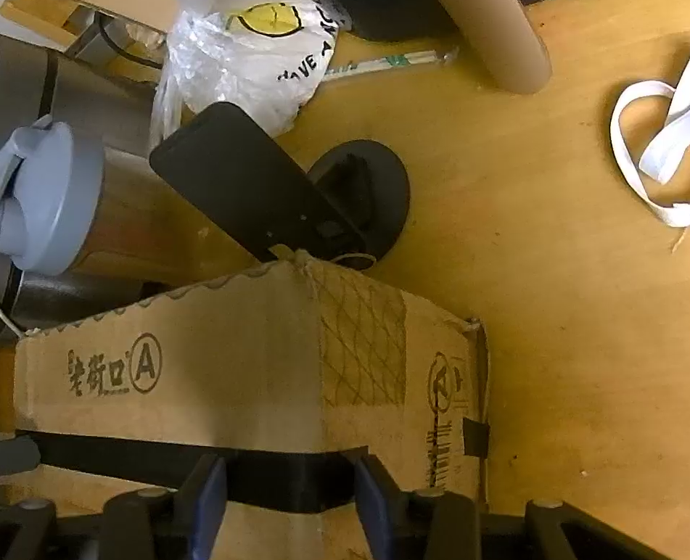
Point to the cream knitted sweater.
I can't answer that: there isn't a cream knitted sweater in the photo.
How far does the white strap lie from the point of view of this shot in cm?
Approximately 21.8 cm.
Does the camera see the spot at pixel (307, 144) from a shorter distance than the desk at (652, 394)? Reply YES or NO.
NO
Find a plastic bag. Give the pixel, then the depth in cm.
(246, 39), 33.1 cm
Where along the depth axis is the spot at pixel (501, 166), counting from the camera in cm?
Close to 29.5 cm.
